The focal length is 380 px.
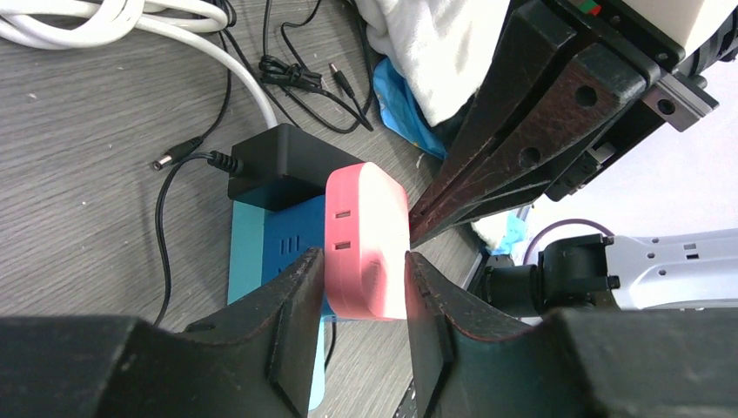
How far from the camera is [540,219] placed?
0.731 metres

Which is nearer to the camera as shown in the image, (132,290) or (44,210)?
(44,210)

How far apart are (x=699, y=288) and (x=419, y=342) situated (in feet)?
1.185

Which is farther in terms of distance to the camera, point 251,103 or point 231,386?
point 251,103

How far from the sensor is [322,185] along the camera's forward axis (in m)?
0.192

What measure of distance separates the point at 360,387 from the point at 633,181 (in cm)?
59.5

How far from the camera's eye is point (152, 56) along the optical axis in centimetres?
21.7

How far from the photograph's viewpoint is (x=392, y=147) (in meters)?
0.393

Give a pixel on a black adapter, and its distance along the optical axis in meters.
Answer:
[278, 166], 0.176 meters

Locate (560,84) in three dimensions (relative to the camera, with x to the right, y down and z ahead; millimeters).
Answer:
(67, -44, 130)

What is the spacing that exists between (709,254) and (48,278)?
0.469 metres

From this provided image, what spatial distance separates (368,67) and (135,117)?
0.790 ft

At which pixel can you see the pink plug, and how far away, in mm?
[365, 239], 145 mm

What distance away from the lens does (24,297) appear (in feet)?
0.510

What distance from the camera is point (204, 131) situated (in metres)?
0.233

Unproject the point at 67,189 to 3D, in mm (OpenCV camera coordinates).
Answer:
(-141, -10, 174)

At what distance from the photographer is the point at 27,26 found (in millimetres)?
160

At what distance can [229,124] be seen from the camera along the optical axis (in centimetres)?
24.7

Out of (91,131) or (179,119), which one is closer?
(91,131)
